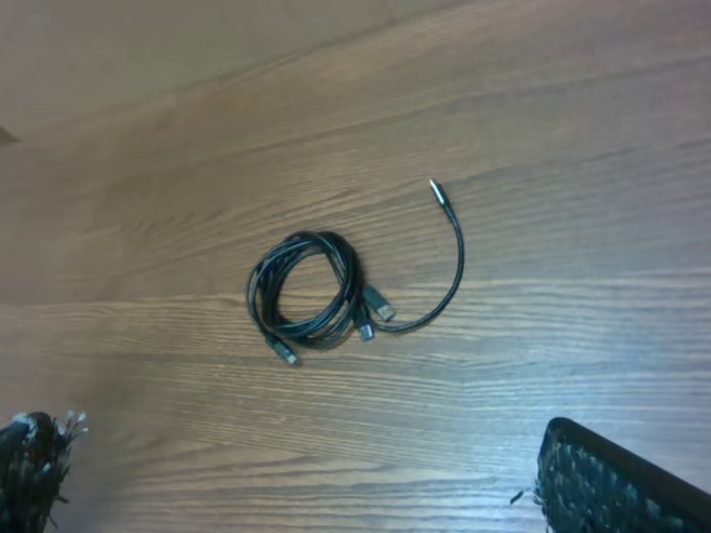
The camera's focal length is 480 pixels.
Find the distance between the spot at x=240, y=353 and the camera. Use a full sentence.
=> In this image, the depth of the spot at x=240, y=353 is roughly 50.9 cm.
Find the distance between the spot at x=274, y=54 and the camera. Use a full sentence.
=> In this image, the depth of the spot at x=274, y=54 is roughly 69.7 cm.
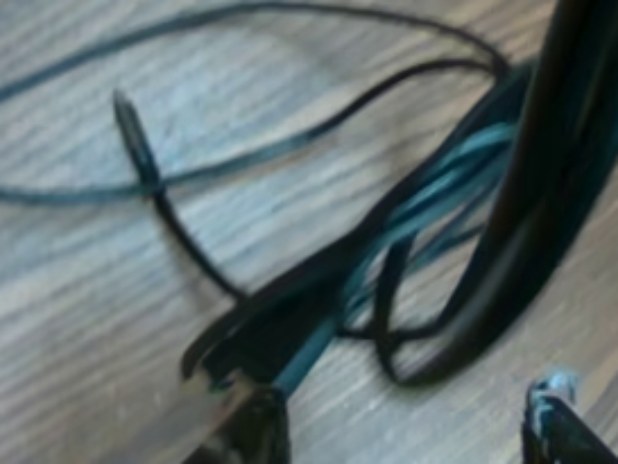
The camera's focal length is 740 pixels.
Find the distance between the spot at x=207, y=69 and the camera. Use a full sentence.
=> In this image, the depth of the spot at x=207, y=69 is roughly 29.6 cm.
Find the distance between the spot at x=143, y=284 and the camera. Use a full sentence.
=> In this image, the depth of the spot at x=143, y=284 is roughly 28.5 cm.
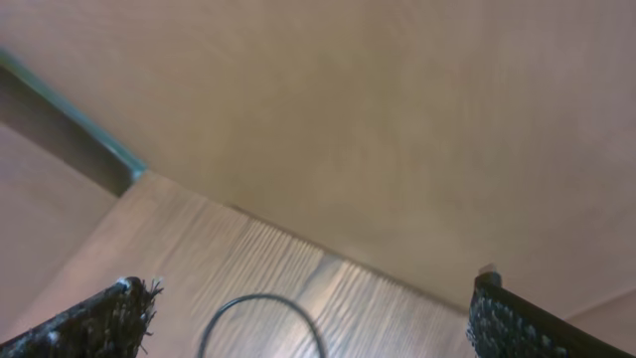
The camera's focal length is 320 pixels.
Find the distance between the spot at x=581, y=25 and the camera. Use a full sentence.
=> In this image, the depth of the spot at x=581, y=25 is roughly 8.2 cm.
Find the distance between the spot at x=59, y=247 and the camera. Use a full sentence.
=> In this image, the depth of the spot at x=59, y=247 is roughly 49.5 cm.
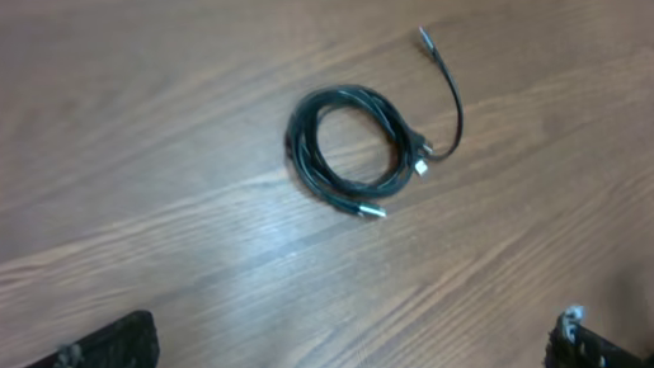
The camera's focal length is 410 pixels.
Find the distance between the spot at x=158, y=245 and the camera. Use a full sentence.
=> In this image, the depth of the spot at x=158, y=245 is roughly 37.4 cm.
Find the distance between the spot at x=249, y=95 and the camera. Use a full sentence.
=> In this image, the depth of the spot at x=249, y=95 is roughly 42.7 cm.
